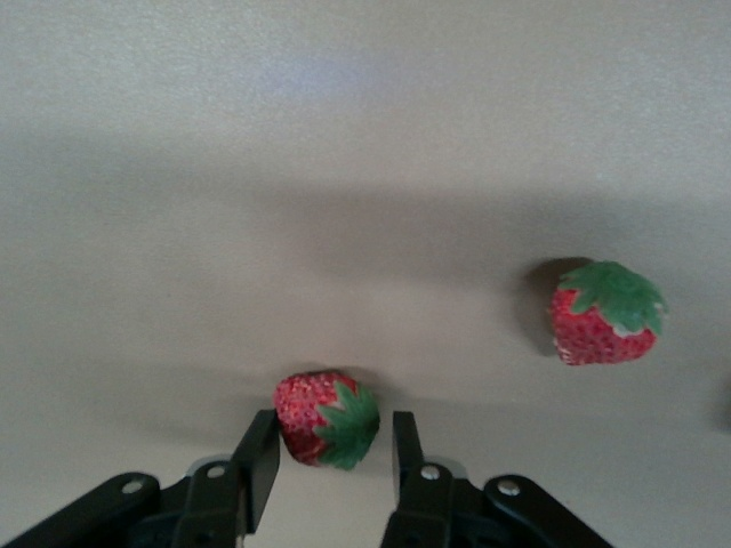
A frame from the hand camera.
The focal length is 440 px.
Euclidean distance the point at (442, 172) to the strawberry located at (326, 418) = 9 centimetres
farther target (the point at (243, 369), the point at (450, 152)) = the point at (243, 369)
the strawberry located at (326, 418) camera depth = 15 centimetres
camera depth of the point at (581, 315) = 13 centimetres
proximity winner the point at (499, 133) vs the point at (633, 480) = the point at (499, 133)
